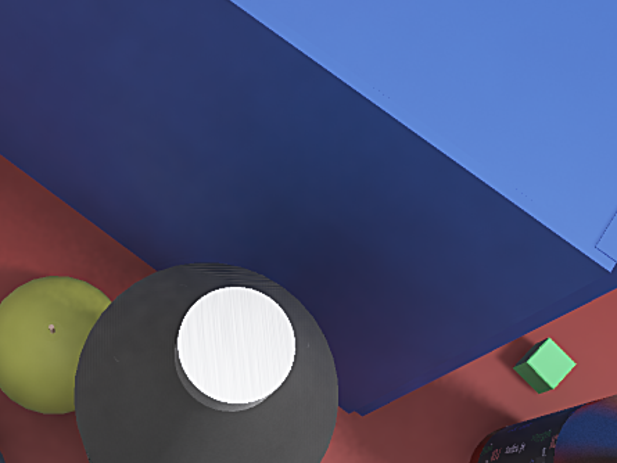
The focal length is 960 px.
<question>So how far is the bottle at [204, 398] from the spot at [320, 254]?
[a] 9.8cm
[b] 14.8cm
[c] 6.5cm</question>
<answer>b</answer>
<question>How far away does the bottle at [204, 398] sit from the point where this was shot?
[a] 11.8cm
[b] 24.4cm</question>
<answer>b</answer>
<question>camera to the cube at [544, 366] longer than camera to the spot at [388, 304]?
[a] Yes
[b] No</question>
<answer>a</answer>
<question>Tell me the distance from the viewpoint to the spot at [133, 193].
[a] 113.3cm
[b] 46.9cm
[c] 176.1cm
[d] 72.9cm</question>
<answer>b</answer>
